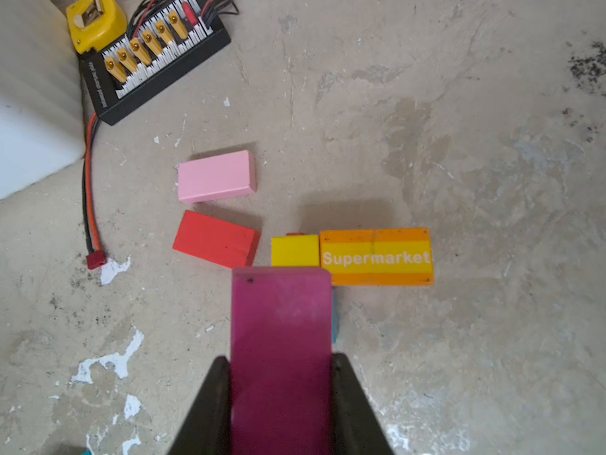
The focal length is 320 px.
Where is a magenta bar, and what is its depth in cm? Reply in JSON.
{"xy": [280, 320], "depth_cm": 8.7}
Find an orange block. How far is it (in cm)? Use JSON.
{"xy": [376, 257], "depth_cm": 17.2}
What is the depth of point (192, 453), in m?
0.061
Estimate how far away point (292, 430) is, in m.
0.082
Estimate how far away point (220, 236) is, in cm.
22.8
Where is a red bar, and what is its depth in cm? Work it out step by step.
Position in the image: (216, 238)
Edge pixels: (178, 230), (255, 252)
Size in the image = sqrt((255 - 178)^2 + (252 - 230)^2) = 80 px
Physical size ≈ 6.1 cm
Distance = focal length * physical size / size in the image = 320 * 6.1 / 80 = 24.4 cm
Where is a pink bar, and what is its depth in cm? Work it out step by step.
Position in the image: (216, 175)
Edge pixels: (177, 184), (255, 170)
Size in the image = sqrt((255 - 177)^2 + (184 - 170)^2) = 79 px
Physical size ≈ 6.3 cm
Distance = focal length * physical size / size in the image = 320 * 6.3 / 79 = 25.5 cm
